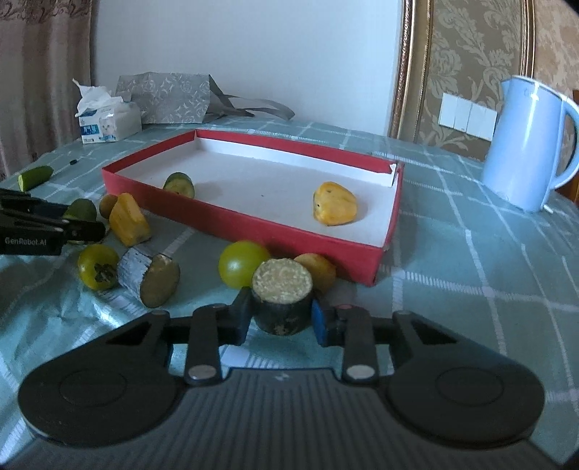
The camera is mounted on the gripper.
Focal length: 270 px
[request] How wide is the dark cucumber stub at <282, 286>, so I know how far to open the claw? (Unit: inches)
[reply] 1.1
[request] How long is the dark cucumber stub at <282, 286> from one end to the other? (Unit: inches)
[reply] 1.6
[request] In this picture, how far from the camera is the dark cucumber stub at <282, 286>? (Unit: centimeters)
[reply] 13.1
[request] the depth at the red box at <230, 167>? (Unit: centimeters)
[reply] 35.6
